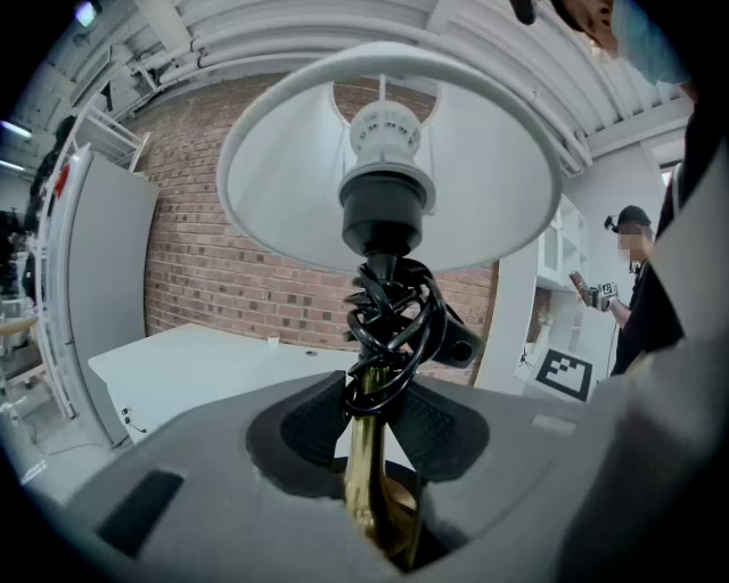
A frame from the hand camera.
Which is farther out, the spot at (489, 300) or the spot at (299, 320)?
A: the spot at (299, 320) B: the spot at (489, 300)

B

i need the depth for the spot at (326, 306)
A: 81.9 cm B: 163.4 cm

A

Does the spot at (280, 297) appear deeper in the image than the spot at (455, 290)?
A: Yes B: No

B

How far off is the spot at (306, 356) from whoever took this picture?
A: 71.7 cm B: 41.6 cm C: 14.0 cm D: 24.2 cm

A

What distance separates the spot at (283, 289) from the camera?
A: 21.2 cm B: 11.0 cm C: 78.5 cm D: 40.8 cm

C

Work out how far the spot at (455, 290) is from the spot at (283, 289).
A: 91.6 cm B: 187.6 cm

A

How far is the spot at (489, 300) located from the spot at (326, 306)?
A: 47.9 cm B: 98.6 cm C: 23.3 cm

B

